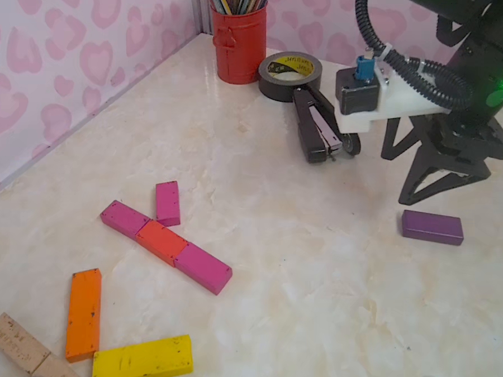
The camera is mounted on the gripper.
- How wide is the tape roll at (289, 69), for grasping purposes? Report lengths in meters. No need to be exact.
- That'd be about 0.10m.
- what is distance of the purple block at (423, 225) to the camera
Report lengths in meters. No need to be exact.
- About 0.42m.
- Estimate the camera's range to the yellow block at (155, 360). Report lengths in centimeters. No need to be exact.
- Looks like 34cm.
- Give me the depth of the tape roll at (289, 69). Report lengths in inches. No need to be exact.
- Close to 26in.
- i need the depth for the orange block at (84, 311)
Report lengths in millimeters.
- Looks like 383mm.
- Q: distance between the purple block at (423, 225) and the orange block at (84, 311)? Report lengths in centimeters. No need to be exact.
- Roughly 38cm.
